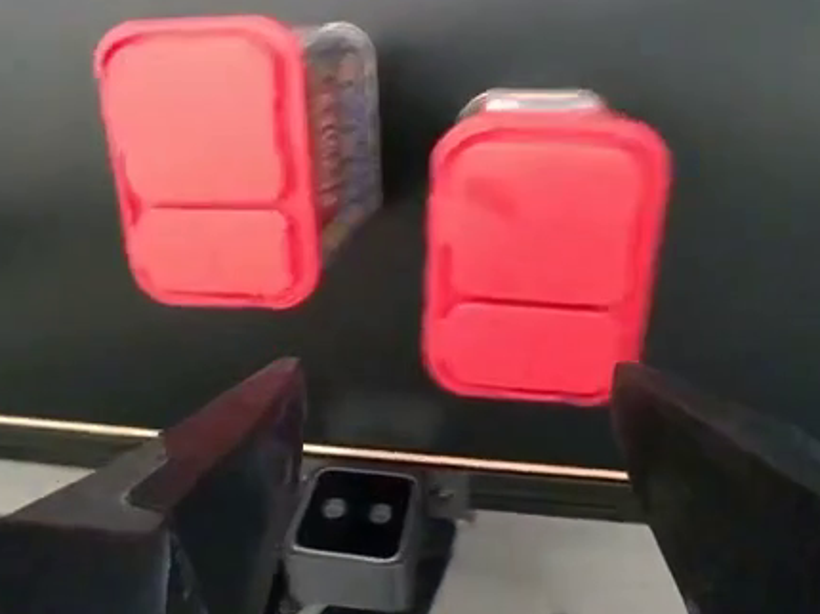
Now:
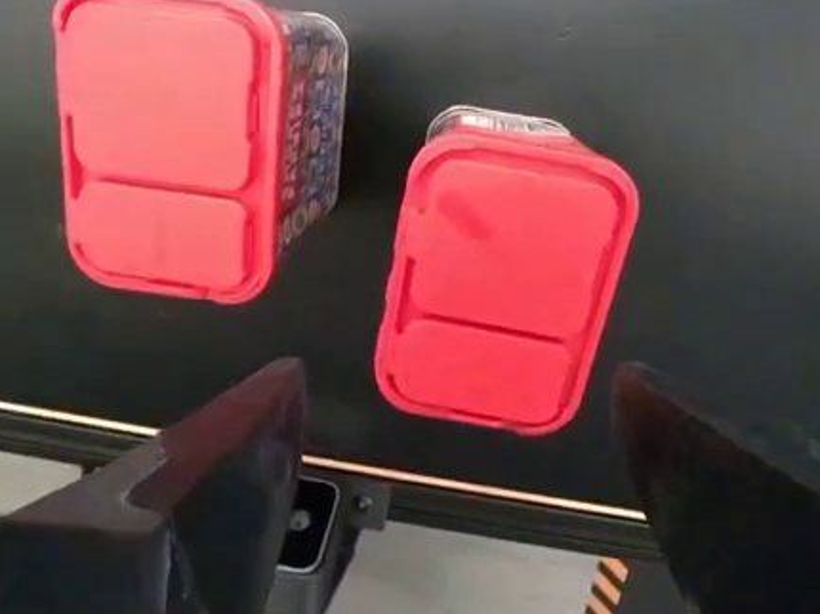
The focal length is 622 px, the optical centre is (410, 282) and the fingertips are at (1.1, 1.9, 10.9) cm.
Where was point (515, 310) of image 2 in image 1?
[554, 284]
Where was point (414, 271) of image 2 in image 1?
[451, 258]
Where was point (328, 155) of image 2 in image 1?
[367, 157]
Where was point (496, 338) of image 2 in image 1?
[539, 313]
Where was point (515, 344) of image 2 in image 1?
[559, 317]
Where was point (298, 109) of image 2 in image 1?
[329, 118]
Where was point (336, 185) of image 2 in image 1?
[379, 186]
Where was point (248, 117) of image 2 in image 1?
[277, 131]
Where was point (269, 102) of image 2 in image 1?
[295, 115]
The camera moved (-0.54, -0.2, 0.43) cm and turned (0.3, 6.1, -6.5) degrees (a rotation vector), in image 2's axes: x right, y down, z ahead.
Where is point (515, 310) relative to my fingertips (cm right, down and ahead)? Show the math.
Match in image 1: (554, 284)
Lens distortion: small
With the camera's turn undone = (554, 284) rotated by (-0.3, -6.1, 6.5) degrees = (484, 299)
Disparity in x = 484 - 515 = -31 px
Pixels from centre = 484 - 410 = 74 px
Depth = (focal length * move right - pixels from centre * move ahead) / disparity = (622 * (-0.54) - 74 * 0.43) / (-31) = (-335.88 - 31.82) / (-31) = -367.7 / (-31) = 11.9 cm
Right of the camera = (x - centre x) * depth / focal length = (515 - 410) * 11.9 / 622 = 2.0 cm
Down from the camera = (y - centre y) * depth / focal length = (310 - 282) * 11.9 / 622 = 0.5 cm
Offset = (right, down, depth) - fingertips = (2.0, 0.5, 11.9) - (1.1, 1.9, 10.9) = (0.9, -1.4, 1.0) cm
If I closed now, would that point be between the fingertips? maybe
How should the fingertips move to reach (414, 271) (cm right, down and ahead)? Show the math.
Match in image 1: (451, 258)
Lens distortion: small
With the camera's turn undone = (451, 258) rotated by (-0.3, -6.1, 6.5) degrees = (387, 262)
Disparity in x = 387 - 414 = -27 px
Pixels from centre = 387 - 410 = -23 px
Depth = (focal length * move right - pixels from centre * move ahead) / disparity = (622 * (-0.54) - (-23) * 0.43) / (-27) = (-335.88 - (-9.89)) / (-27) = -325.99 / (-27) = 12.1 cm
Right of the camera = (x - centre x) * depth / focal length = (414 - 410) * 12.1 / 622 = 0.1 cm
Down from the camera = (y - centre y) * depth / focal length = (271 - 282) * 12.1 / 622 = -0.2 cm
Offset = (right, down, depth) - fingertips = (0.1, -0.2, 12.1) - (1.1, 1.9, 10.9) = (-1.0, -2.1, 1.2) cm
If I closed now, would that point be between the fingertips? no
